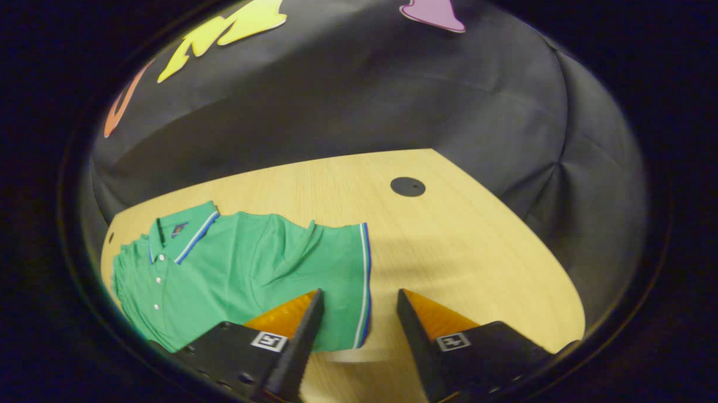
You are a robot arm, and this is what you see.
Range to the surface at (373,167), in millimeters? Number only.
331

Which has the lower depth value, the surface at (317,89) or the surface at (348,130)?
surface at (317,89)

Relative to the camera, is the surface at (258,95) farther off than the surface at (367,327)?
Yes.

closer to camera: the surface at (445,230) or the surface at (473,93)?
surface at (445,230)

